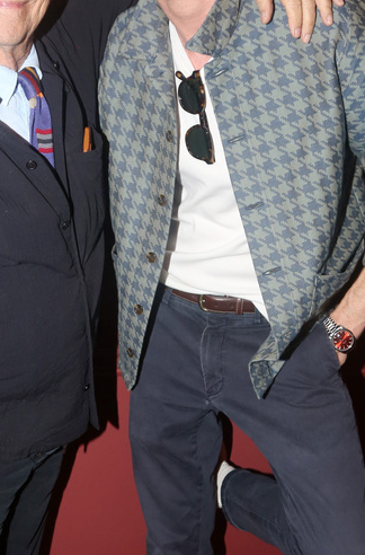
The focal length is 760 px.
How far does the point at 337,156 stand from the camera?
1.61 m

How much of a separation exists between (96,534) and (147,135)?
1.31 metres

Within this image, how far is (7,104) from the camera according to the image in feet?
5.31

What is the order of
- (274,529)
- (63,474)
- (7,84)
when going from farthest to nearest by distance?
(63,474)
(274,529)
(7,84)

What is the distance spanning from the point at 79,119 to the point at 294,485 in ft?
3.20

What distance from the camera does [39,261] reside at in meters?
1.61

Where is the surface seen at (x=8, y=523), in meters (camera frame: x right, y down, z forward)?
(-0.46, 0.65, 1.93)

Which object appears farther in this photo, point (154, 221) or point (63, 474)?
point (63, 474)

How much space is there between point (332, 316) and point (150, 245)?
0.46 m

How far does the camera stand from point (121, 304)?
6.26 ft

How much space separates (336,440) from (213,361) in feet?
1.10

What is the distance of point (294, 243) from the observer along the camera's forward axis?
166cm

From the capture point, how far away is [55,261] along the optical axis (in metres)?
1.63

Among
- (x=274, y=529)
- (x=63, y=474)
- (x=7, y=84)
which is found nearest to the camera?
(x=7, y=84)

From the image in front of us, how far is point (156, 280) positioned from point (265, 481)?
0.67 m

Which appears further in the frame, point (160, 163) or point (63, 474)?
point (63, 474)

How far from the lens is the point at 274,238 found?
1.65m

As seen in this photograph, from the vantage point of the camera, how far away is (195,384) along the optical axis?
6.13ft

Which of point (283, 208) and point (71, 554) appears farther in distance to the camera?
point (71, 554)

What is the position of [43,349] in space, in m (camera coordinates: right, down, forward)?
(-0.31, 0.16, 1.67)

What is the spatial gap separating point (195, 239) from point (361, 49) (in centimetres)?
54

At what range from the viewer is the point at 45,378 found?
1.71 metres

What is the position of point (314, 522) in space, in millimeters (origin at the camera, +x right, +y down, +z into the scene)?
(304, 565, 1736)
